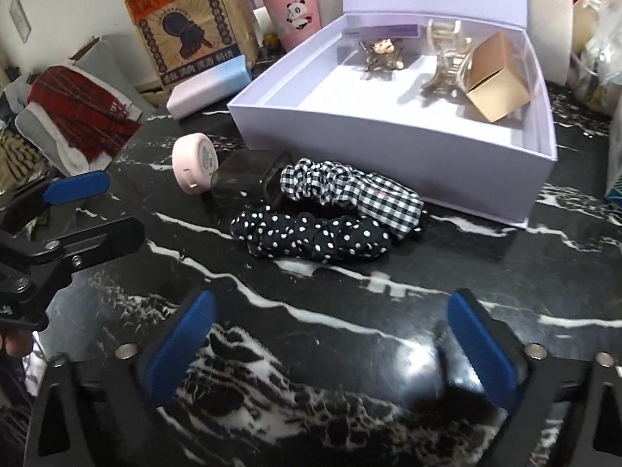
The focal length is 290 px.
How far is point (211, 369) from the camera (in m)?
0.139
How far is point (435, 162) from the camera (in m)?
0.153
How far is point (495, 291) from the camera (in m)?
0.136
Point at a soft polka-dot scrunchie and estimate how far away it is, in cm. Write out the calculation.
Location: (271, 233)
Edge pixels: (308, 259), (313, 215)
Span in pixels = √((313 − 308)² + (259 − 215)²) = 44 px
Actual span ≈ 2.6 cm
Depth = focal length × actual span ÷ span in pixels = 290 × 2.6 ÷ 44 = 17.1 cm
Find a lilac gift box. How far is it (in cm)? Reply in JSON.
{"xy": [302, 114], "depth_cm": 17.4}
